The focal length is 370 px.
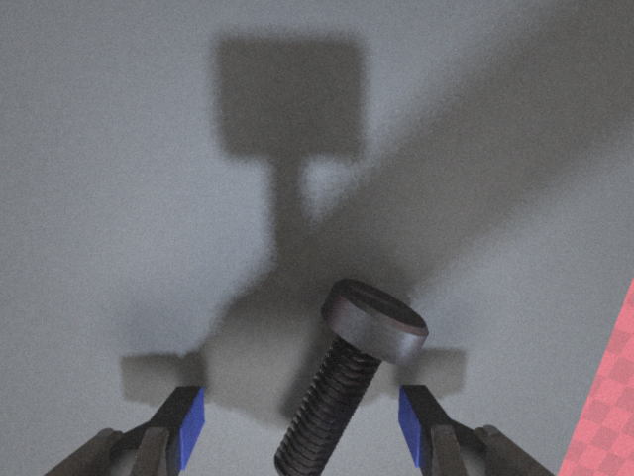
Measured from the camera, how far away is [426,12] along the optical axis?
0.134 meters

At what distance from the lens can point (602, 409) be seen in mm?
171

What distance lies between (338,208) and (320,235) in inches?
0.51

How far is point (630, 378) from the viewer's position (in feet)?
0.553

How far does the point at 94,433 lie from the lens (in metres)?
0.159

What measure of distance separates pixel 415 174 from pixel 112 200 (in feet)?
0.386

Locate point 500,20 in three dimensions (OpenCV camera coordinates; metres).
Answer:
(0.068, -0.080, 0.136)

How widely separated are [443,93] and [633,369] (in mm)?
152

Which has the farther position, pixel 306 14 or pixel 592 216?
pixel 592 216

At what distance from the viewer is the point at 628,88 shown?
0.471ft

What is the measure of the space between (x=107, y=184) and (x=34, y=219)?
31 mm

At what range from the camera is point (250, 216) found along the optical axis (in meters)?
0.145

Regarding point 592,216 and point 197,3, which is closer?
point 197,3

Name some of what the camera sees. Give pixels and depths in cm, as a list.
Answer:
- bolt (348, 370): 13.1 cm

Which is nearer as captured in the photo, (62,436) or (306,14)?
(306,14)

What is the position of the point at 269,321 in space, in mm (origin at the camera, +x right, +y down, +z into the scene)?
(-20, 35, 153)

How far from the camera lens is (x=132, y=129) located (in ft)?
0.447

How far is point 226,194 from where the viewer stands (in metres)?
0.143
